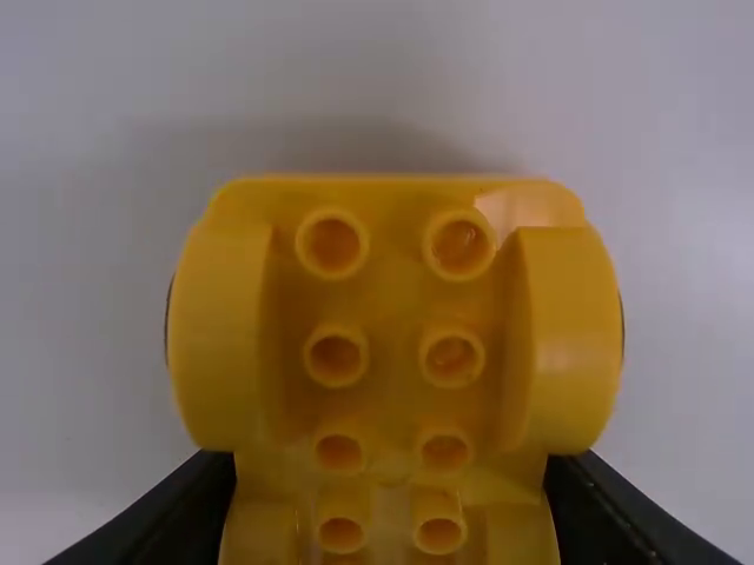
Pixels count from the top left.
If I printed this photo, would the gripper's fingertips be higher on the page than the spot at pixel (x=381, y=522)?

Yes.

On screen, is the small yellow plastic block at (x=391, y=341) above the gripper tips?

Yes.

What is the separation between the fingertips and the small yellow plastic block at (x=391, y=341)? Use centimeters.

Something like 3.9 cm.

